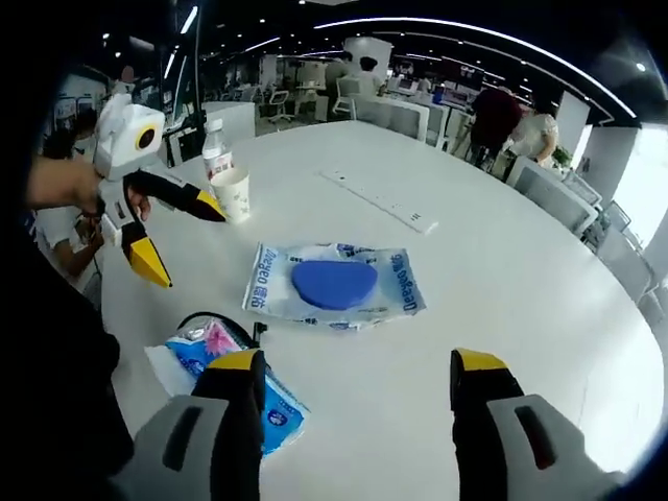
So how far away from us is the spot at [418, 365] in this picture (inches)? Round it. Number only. 9
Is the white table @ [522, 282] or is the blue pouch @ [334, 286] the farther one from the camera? white table
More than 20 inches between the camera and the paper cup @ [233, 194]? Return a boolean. False
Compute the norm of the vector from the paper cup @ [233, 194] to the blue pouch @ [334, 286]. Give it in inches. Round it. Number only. 9
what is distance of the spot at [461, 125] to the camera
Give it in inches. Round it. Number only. 99
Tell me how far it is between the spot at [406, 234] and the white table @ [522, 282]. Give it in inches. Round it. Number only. 10
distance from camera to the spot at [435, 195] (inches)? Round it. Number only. 20
